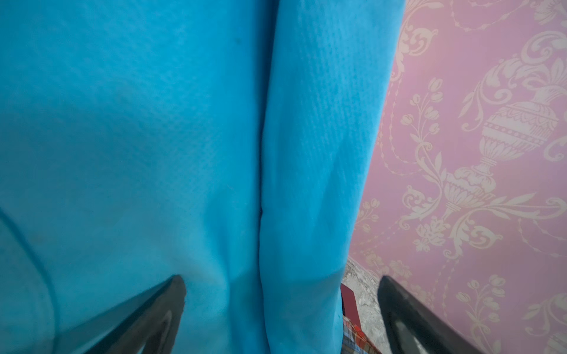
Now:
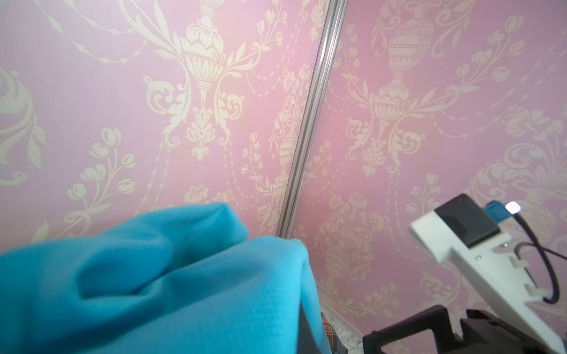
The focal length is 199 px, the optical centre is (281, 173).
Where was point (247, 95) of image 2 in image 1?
out of view
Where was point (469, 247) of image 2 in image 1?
moved
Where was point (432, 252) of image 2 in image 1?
moved
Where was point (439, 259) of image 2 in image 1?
moved
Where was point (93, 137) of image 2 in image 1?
out of view
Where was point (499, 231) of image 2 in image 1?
moved
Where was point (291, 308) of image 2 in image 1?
moved
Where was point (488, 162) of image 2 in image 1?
[502, 59]
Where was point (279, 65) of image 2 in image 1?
out of view
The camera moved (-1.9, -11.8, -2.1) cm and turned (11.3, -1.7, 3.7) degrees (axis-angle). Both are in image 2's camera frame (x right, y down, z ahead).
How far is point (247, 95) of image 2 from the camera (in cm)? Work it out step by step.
Match in image 1: out of view, so can't triangulate
Estimated depth ≈ 41.8 cm
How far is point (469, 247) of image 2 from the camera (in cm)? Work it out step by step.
Match in image 1: it moved, so can't triangulate
Estimated depth ≈ 13.6 cm
